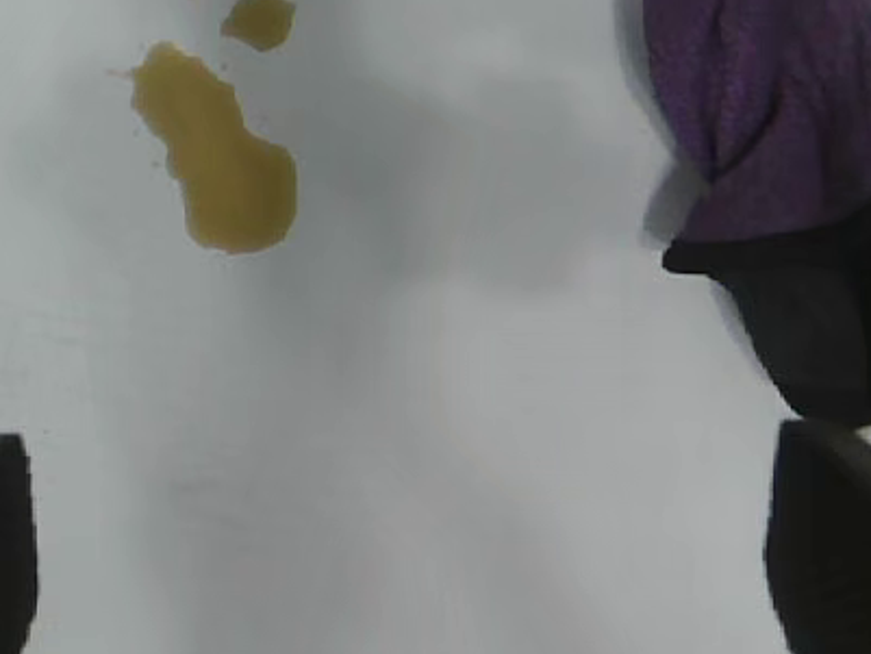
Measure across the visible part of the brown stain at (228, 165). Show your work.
Actual size ≈ 7.3 cm
Edge pixels: (175, 43), (264, 248)
Size in the image = √((264 - 175)² + (248 - 43)²) = 223 px
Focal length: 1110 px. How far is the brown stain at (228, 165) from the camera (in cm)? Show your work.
Distance = focal length × actual size / size in the image = 1110 × 7.3 / 223 = 36.3 cm
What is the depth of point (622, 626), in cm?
30.1
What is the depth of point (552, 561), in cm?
30.8
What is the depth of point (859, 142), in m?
0.25
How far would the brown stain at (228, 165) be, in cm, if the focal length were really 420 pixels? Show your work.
Distance = focal length × actual size / size in the image = 420 × 7.3 / 223 = 13.7 cm
